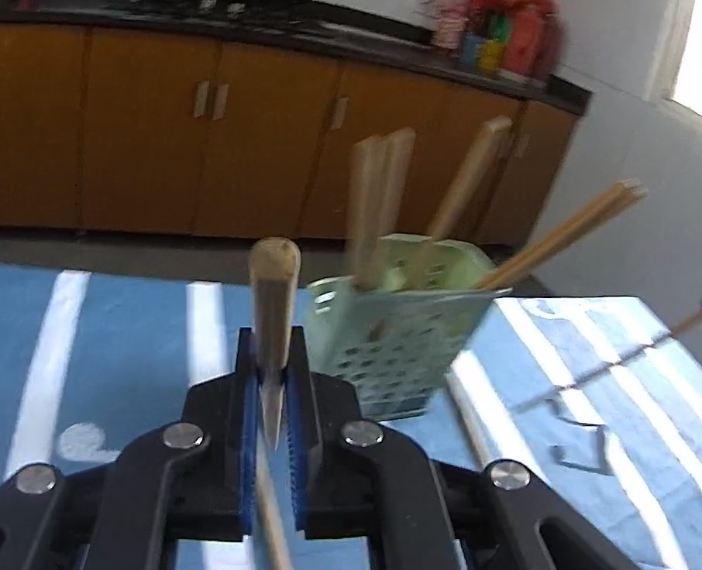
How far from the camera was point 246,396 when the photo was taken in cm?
9.0

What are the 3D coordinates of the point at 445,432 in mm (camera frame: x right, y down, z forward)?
(87, 133, 409)

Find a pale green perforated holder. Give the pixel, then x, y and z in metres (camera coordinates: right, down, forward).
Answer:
(397, 349), at (0.035, 0.047, 0.343)

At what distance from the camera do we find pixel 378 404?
1.266 ft

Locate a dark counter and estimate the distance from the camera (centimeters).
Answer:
(117, 15), 102.6 centimeters

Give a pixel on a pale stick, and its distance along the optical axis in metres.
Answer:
(471,427), 0.422 metres

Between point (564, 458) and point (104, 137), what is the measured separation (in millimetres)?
1375

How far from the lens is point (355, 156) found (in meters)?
1.59

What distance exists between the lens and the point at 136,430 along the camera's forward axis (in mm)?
312

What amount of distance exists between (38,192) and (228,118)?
657 millimetres

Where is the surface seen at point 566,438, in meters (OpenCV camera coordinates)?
(0.227, 0.162, 0.442)

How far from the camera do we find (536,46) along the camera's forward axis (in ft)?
5.83

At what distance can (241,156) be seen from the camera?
4.730ft

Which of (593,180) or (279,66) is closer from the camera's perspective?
(279,66)

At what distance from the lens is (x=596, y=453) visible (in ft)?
1.42

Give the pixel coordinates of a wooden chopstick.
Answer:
(273, 295)

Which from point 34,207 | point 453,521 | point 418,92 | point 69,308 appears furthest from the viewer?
point 418,92

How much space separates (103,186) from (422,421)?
1.30 meters

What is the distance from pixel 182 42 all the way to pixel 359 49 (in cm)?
55.3

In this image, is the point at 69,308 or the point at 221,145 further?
the point at 221,145

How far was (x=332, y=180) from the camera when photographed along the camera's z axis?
1.62 m
